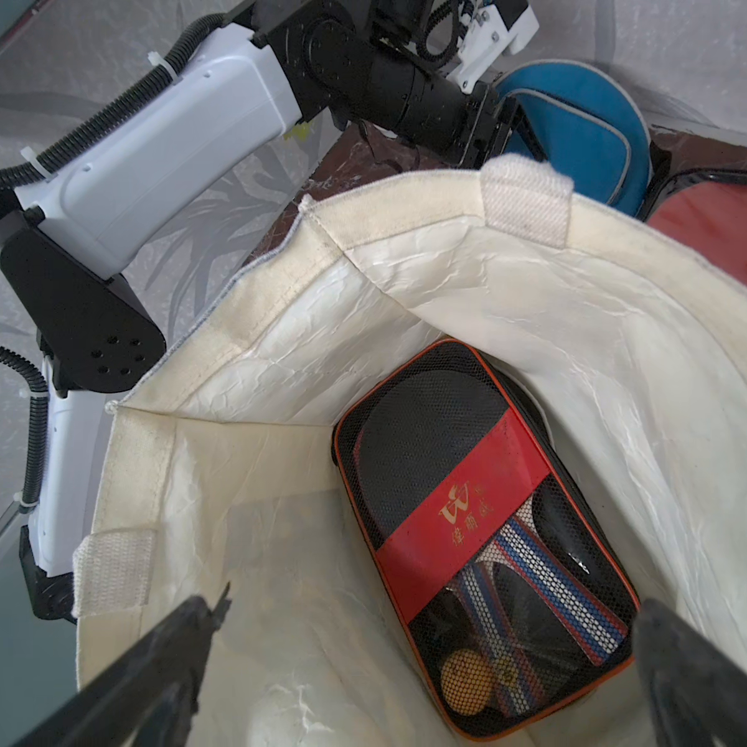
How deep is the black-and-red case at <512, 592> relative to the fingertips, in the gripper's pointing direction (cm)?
15.3
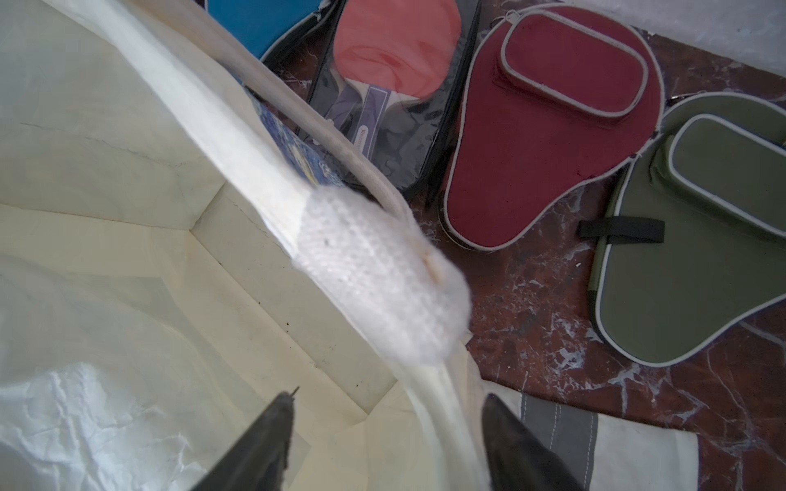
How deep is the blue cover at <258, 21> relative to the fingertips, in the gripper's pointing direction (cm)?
36.6
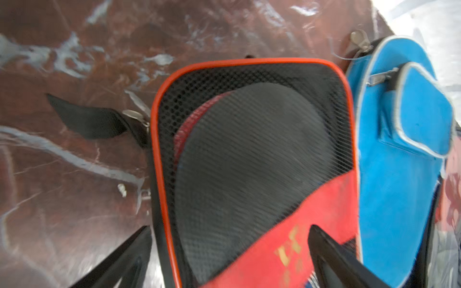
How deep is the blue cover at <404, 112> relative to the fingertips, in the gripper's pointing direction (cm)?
10.0
